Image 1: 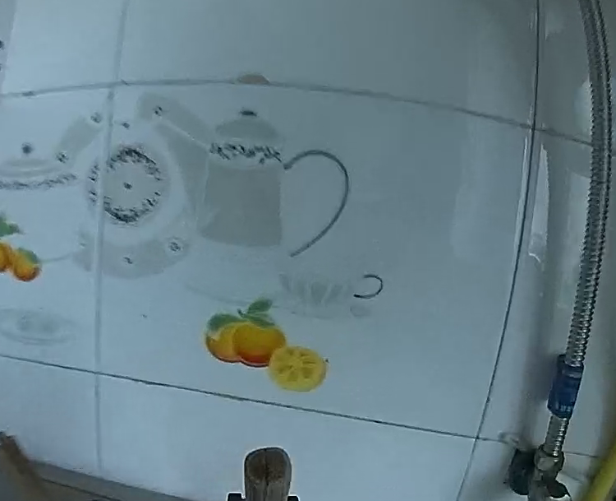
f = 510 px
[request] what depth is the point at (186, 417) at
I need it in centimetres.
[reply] 40.1 cm
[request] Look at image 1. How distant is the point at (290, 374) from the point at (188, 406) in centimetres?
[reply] 9.3 cm
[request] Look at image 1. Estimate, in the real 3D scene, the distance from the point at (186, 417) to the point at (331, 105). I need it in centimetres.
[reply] 27.9 cm
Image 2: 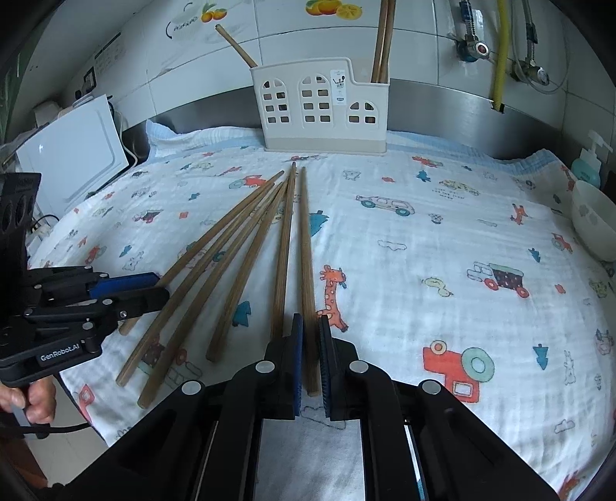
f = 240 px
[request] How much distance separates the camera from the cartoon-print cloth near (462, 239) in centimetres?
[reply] 16.7 cm
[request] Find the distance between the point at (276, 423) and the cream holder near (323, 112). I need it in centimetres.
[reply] 33.5 cm
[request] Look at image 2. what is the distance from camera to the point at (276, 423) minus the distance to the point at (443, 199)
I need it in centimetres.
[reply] -11.7 cm
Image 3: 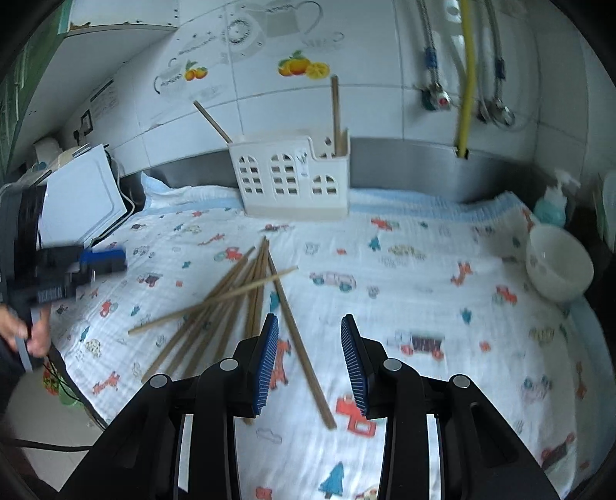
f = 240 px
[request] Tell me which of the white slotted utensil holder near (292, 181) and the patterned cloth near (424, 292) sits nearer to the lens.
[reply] The patterned cloth
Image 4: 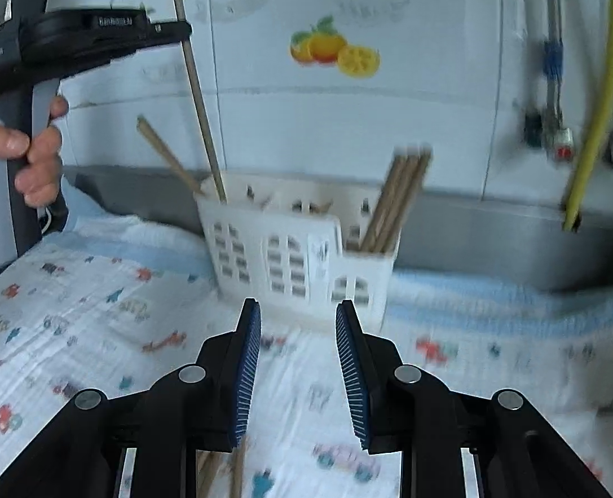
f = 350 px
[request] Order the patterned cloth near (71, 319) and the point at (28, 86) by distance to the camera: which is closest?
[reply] The point at (28, 86)
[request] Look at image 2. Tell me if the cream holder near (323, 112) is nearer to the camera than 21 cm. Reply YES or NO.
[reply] NO
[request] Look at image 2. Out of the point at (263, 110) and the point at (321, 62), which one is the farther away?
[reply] The point at (263, 110)
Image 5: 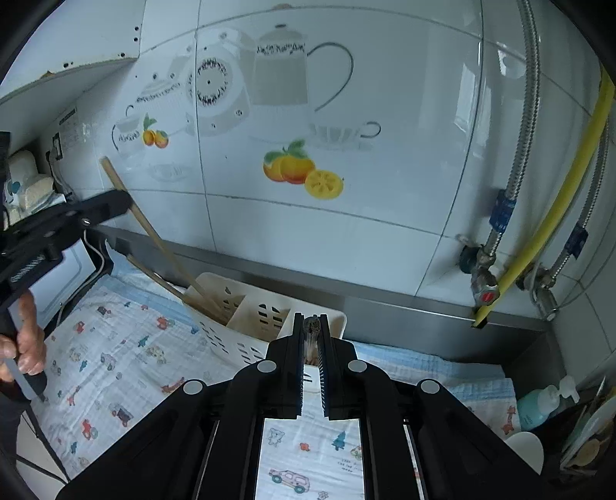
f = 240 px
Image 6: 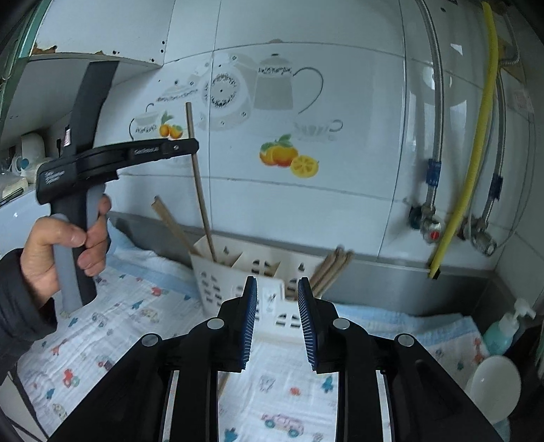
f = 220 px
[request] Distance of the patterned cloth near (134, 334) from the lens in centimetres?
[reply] 28.7 cm
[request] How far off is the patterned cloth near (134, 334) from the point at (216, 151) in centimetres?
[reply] 36.3 cm
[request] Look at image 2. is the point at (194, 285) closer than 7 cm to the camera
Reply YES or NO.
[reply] NO
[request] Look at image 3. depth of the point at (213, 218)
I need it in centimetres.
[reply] 44.1 cm
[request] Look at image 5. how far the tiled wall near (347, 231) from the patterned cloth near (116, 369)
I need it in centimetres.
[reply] 46.1 cm
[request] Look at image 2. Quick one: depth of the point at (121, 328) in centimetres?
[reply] 13.5 cm
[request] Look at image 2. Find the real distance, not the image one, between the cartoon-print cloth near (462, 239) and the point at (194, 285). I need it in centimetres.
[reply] 21.4 cm
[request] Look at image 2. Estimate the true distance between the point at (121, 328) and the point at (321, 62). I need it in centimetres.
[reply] 35.3 cm
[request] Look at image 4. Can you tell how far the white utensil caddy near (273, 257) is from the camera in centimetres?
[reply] 32.3 cm
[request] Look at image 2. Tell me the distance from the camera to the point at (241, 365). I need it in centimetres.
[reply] 11.6 cm
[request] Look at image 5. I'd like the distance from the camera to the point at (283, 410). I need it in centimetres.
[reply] 6.6 cm
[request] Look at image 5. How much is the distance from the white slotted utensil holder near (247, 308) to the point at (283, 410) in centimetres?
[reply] 24.3 cm
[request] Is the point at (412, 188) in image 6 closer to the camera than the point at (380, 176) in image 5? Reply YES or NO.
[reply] NO
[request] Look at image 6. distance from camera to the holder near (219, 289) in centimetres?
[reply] 30.3 cm
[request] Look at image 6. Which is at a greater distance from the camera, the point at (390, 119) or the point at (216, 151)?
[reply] The point at (216, 151)
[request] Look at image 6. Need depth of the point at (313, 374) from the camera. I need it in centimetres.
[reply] 25.7 cm
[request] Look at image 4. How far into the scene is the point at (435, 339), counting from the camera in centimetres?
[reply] 34.4 cm
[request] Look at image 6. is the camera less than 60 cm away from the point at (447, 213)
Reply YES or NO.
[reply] YES
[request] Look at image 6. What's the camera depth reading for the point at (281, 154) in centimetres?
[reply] 34.5 cm
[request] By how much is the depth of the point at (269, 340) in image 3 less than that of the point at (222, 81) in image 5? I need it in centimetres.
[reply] 11.0 cm
